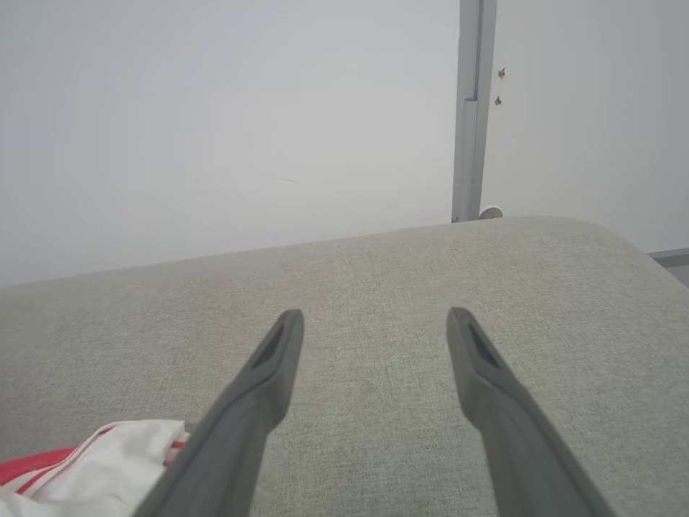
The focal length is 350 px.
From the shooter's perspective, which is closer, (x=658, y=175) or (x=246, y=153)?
(x=246, y=153)

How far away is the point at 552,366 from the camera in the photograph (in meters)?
0.235

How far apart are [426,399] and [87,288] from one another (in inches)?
14.73

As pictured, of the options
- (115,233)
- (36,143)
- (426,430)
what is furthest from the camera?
(115,233)

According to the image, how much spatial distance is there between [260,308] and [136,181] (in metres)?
0.336

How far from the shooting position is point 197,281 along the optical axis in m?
0.371

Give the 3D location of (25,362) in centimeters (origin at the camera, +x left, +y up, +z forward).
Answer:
(26.6, -8.7, 30.3)

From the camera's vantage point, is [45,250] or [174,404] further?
[45,250]

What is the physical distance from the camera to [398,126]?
496 millimetres

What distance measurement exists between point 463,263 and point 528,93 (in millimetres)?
350

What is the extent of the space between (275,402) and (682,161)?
2.739 feet

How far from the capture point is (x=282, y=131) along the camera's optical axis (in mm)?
492

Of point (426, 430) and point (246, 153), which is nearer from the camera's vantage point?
point (426, 430)

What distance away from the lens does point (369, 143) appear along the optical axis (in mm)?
508

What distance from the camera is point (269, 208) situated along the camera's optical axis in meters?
0.556

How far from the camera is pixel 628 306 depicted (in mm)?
276

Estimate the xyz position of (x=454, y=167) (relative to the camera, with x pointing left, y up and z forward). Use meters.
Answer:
(-0.170, 0.139, 0.535)

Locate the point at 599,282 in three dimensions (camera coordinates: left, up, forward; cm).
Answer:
(-23.0, -2.2, 30.3)

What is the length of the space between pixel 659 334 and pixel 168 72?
1.879 ft

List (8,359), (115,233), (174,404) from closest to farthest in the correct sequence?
(174,404) → (8,359) → (115,233)

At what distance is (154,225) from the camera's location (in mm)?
558

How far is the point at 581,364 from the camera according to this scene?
0.771 feet

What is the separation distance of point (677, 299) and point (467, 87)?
384 mm
